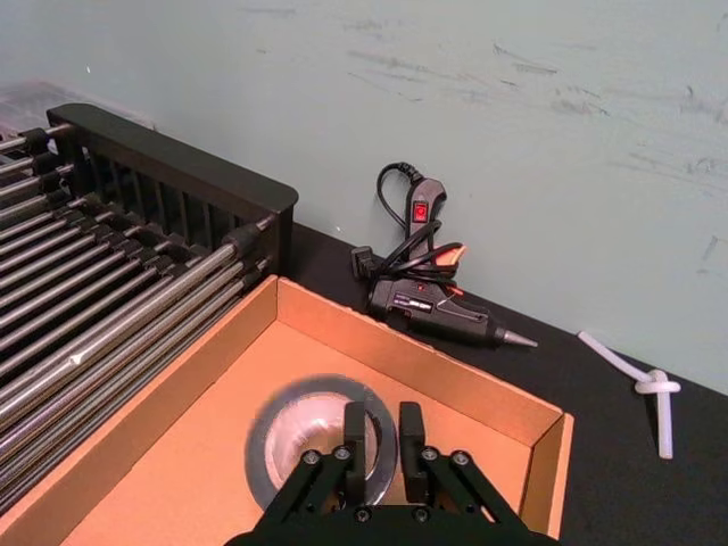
- Could you work out the distance between the spot at pixel column 74, row 106 and the spot at pixel column 529, row 123 (cm)?
- 34.0 cm
- Who is nearer to the camera, the spot at pixel column 282, row 282 or the spot at pixel column 74, row 106?
- the spot at pixel column 282, row 282
- Let me know whether the spot at pixel column 529, row 123 is farther from the camera than 17 cm. (Y/N)
- Y
- Distance, the spot at pixel column 197, row 261 to the spot at pixel column 279, row 324 (cm)?
- 8.3 cm
- 20 cm — is the spot at pixel column 223, row 229 closer than that to the camera? (Y/N)
- N
- Camera-to-spot at pixel column 332, row 530 range (cm)?
- 11.6 cm
